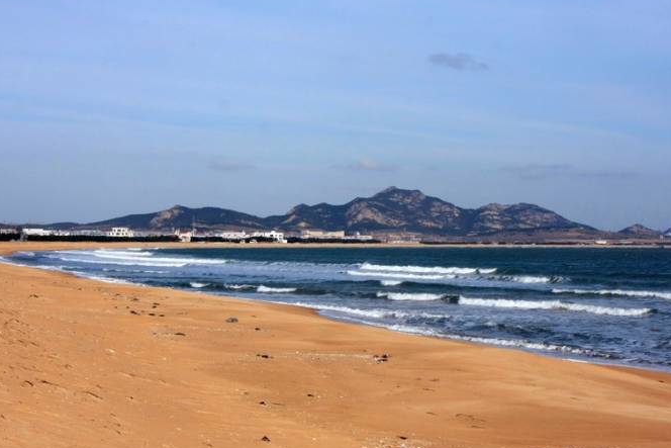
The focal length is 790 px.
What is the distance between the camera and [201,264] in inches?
3042

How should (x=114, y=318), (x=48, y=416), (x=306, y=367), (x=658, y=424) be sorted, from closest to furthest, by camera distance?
(x=48, y=416)
(x=658, y=424)
(x=306, y=367)
(x=114, y=318)

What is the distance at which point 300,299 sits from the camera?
35.6 metres

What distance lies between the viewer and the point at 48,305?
20.3 meters

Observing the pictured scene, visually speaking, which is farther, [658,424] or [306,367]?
[306,367]

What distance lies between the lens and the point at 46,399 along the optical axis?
811 centimetres

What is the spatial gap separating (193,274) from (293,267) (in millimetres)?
20234

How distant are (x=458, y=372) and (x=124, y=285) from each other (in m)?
25.5

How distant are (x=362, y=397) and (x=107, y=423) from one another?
5013 mm

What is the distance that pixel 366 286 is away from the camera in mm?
45067

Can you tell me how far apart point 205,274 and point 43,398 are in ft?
163

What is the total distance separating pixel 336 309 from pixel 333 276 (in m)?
26.8

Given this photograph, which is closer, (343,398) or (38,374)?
(38,374)

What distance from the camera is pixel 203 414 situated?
372 inches

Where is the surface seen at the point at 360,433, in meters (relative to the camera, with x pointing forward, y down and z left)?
(9.55, 2.55, -0.30)

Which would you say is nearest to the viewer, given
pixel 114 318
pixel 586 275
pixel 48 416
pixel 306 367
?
pixel 48 416

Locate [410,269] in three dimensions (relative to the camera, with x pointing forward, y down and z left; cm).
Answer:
(6946, 402, -663)

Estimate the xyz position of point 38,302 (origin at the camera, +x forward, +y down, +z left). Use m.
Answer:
(20.78, 2.08, 7.81)

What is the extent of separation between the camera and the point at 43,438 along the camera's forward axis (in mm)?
6850

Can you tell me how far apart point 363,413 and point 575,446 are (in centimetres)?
292

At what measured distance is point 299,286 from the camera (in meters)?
44.6

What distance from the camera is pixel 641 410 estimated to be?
12004mm

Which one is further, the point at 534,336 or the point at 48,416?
the point at 534,336
